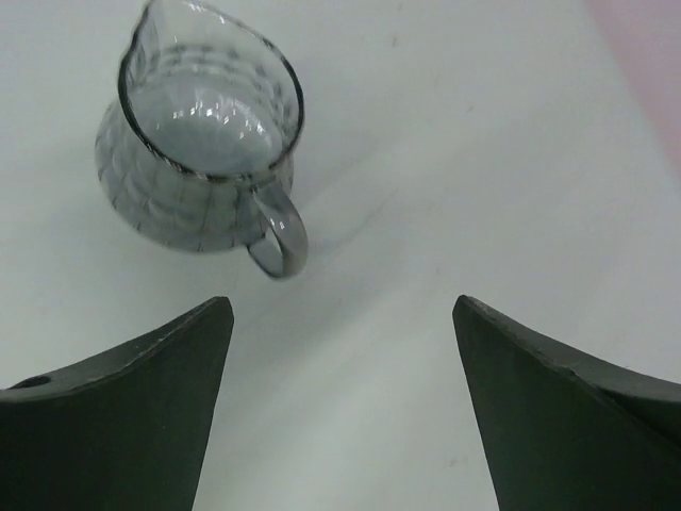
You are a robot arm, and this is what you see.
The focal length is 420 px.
Q1. Camera distance of the surface at (x=138, y=237), in inches?
A1. 9.4 in

Q2. Does the gap between the lens and the surface at (x=402, y=48) exceed 20 in? Return a boolean.
A2. false

Q3. Is the surface at (x=521, y=106) nearer to the camera than the surface at (x=632, y=77), or the other way round?
A3. the surface at (x=521, y=106)

Q4. Which one is more distant from the lens: the surface at (x=561, y=417) or the surface at (x=480, y=353)?
A4. the surface at (x=480, y=353)

Q5. Depth estimate for the surface at (x=392, y=339), please. [inches]
A5. 11.6 in

